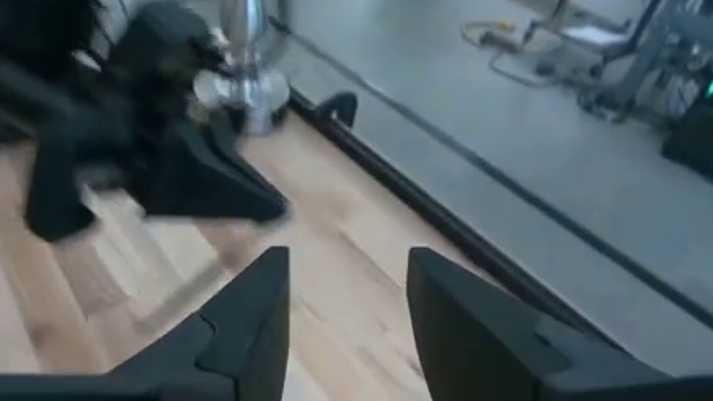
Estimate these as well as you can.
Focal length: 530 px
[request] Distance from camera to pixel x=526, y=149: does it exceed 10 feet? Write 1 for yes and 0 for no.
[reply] 0
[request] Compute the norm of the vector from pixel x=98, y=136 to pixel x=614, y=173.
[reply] 8.4 feet
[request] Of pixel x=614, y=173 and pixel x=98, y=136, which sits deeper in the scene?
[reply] pixel x=614, y=173
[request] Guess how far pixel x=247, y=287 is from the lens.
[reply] 0.3 feet
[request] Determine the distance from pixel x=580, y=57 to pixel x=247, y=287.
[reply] 11.8 feet
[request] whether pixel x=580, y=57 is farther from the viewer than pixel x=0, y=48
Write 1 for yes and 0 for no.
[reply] 1
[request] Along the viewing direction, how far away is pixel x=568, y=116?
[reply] 9.2 feet
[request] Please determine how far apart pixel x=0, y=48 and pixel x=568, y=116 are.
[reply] 9.3 feet
